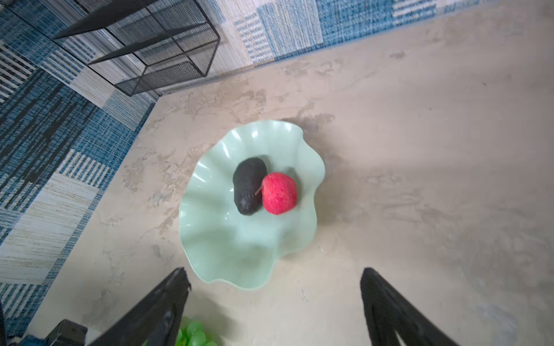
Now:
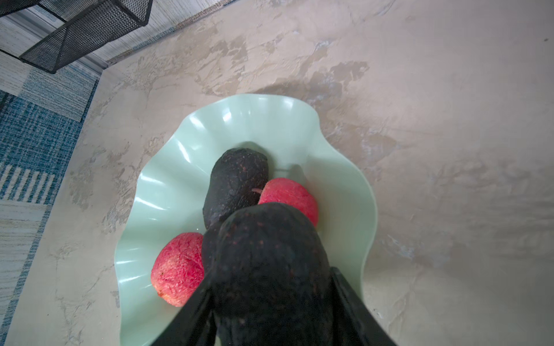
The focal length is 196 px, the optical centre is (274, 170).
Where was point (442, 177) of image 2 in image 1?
[362, 179]
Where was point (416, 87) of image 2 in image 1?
[357, 132]
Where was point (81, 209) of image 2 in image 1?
[131, 191]
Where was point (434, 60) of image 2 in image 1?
[368, 118]
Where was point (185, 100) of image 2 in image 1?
[220, 124]
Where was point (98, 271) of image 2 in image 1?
[142, 232]
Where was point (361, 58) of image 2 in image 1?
[332, 112]
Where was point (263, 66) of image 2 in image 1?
[275, 109]
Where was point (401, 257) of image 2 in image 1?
[336, 219]
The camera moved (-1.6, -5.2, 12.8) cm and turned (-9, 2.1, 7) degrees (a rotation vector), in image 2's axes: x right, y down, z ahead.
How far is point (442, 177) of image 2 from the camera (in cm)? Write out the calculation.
Same point in image 1: (362, 179)
Lens distortion: small
With the camera's turn undone = (362, 179) rotated by (9, -2.1, -7) degrees = (353, 138)
Shift in x = 353 - 442 = -89 px
Pixels from centre = 353 - 274 = 79 px
Depth = (focal length * move right - pixels from centre * move ahead) / shift = (196 * (-1.6) - 79 * 12.8) / (-89) = (-313.6 - 1011.2) / (-89) = -1324.8 / (-89) = 14.9 cm
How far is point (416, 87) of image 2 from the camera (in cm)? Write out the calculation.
Same point in image 1: (357, 132)
Lens distortion: small
With the camera's turn undone = (357, 132) rotated by (9, -2.1, -7) degrees = (345, 90)
Shift in x = 345 - 416 = -71 px
Pixels from centre = 345 - 274 = 71 px
Depth = (focal length * move right - pixels from centre * move ahead) / shift = (196 * (-1.6) - 71 * 12.8) / (-71) = (-313.6 - 908.8) / (-71) = -1222.4 / (-71) = 17.2 cm
